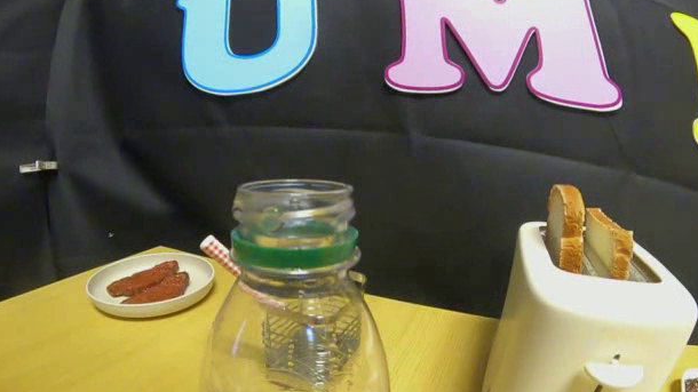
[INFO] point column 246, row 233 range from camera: 8.5cm
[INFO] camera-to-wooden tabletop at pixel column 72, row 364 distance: 28.9cm
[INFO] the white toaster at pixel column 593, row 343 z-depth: 15.3cm
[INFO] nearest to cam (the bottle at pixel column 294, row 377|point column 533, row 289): the bottle at pixel column 294, row 377
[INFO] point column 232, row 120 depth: 65.4cm
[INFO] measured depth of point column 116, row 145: 82.3cm
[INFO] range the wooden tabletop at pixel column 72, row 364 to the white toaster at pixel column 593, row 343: 47.2cm
